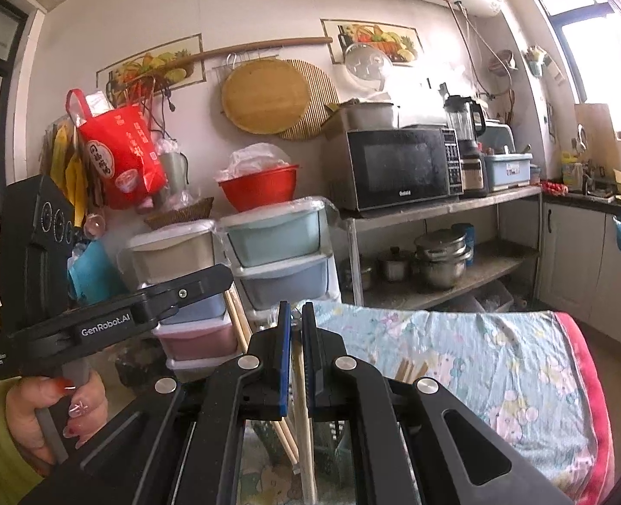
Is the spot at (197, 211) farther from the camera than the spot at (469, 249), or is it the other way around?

The spot at (469, 249)

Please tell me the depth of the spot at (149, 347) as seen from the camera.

1.027 m

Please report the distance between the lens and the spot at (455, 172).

0.864 m

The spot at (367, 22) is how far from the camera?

0.973 m

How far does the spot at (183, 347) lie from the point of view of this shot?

0.839 m

